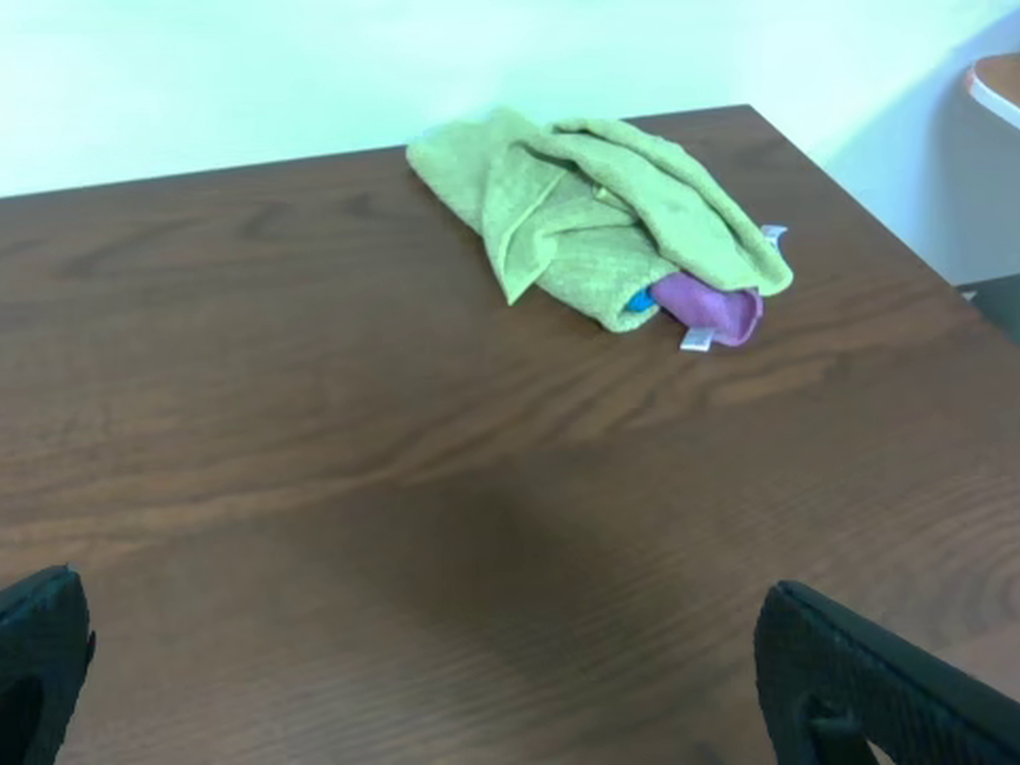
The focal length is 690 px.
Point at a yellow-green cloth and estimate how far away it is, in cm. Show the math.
Pixel: (596, 209)
Endpoints: (451, 208), (770, 242)
Span in the image = √((770 − 451)² + (242 − 208)²) = 321 px
Actual span ≈ 24.6 cm
Depth = focal length × actual span ÷ span in the image = 690 × 24.6 ÷ 321 = 52.9 cm
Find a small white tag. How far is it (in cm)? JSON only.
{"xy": [700, 336], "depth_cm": 49.2}
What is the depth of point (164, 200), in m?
0.579
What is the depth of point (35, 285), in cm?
51.0
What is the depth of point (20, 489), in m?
0.404
